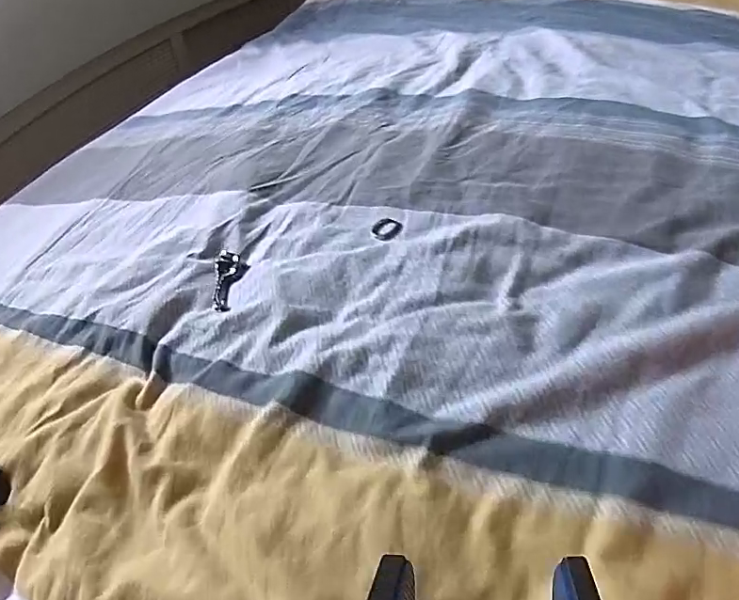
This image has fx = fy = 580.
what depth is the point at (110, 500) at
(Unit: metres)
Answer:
It's roughly 0.296 metres from the lens.
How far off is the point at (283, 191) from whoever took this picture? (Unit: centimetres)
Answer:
It's 53.7 centimetres away.
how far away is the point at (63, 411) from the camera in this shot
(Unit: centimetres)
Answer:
It's roughly 37.4 centimetres from the lens.
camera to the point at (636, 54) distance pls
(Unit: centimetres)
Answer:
71.1 centimetres or so.
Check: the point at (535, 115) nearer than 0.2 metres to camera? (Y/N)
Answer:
N
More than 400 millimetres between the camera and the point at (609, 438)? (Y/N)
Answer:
N
